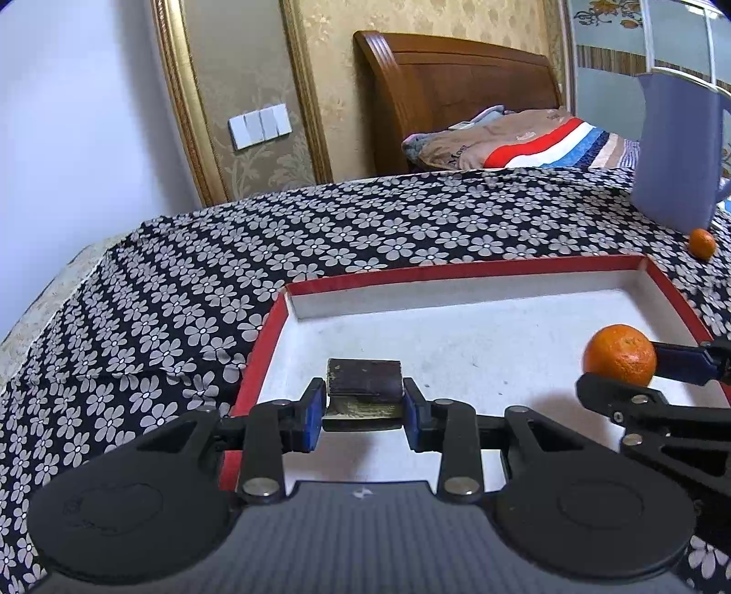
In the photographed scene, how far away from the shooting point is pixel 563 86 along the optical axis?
2056 mm

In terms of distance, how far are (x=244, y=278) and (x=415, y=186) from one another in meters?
0.293

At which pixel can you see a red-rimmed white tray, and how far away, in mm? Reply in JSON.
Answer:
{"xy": [457, 270], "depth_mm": 246}

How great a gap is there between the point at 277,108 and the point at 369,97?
38.8 centimetres

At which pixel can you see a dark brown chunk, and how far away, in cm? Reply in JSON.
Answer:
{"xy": [364, 377], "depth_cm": 14.1}

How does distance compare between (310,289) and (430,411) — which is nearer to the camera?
(430,411)

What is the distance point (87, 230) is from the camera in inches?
25.82

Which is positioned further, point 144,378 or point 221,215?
point 221,215

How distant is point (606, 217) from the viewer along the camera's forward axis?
364 millimetres

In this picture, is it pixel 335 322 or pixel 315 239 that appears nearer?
pixel 335 322

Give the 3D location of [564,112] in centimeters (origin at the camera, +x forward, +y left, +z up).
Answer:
(152.9, -120.5, 114.2)

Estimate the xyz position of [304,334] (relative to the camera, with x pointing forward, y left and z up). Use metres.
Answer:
(0.260, 0.044, -0.023)

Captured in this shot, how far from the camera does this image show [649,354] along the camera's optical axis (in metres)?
0.125

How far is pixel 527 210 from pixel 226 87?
78.3 centimetres

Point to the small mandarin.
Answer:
(702, 243)

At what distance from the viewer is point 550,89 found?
1.733 m

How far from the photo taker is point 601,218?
359mm

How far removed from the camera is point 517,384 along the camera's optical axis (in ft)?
0.653

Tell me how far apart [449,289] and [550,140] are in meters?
1.262

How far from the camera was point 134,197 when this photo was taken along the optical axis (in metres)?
0.734
